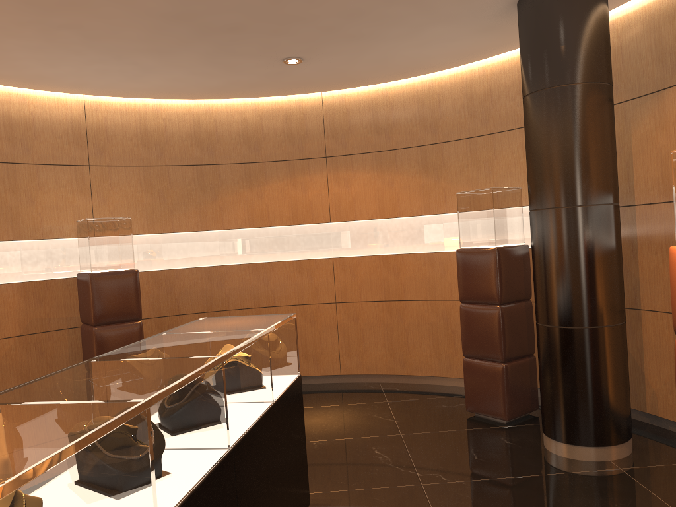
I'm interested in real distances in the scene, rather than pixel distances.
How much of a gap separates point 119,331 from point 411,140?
11.6ft

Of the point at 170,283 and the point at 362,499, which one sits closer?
the point at 362,499

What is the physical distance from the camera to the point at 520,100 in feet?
18.2

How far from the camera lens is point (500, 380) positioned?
16.2 ft

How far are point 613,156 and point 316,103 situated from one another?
11.5 feet

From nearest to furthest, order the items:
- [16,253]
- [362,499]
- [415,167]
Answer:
[362,499], [16,253], [415,167]

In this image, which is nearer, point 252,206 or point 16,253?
point 16,253

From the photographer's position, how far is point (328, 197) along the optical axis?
21.9ft

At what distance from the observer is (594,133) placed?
400 cm

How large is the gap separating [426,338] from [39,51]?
453cm

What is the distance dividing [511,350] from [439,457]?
1.16 meters

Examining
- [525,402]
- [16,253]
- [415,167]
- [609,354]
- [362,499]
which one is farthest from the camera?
[415,167]

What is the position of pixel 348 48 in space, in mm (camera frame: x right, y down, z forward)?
(95, -1789, 5109)

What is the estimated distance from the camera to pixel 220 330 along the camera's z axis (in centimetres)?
303

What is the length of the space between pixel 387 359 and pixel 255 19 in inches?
152

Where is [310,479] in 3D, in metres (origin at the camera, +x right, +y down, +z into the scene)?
(-0.19, 1.57, 4.07)

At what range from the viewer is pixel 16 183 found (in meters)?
5.65

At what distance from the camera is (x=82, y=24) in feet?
13.7

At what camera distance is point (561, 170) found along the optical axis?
404 cm

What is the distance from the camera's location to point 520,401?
4.99 metres

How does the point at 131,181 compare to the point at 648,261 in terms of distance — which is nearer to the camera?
the point at 648,261

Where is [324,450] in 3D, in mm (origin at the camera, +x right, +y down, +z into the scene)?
(-107, 1555, 4619)

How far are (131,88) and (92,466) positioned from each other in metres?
5.19
